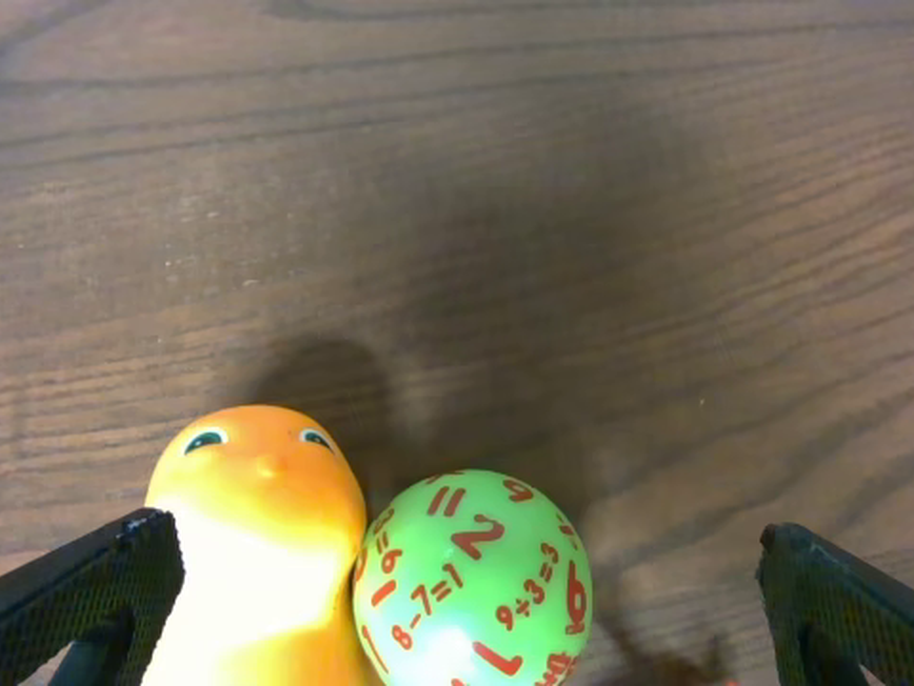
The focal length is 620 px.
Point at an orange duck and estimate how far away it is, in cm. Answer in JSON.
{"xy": [252, 515], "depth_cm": 15.1}
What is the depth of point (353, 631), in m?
0.173
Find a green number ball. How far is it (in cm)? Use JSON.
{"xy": [475, 580], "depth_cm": 14.6}
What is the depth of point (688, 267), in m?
0.233
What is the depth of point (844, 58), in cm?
25.4
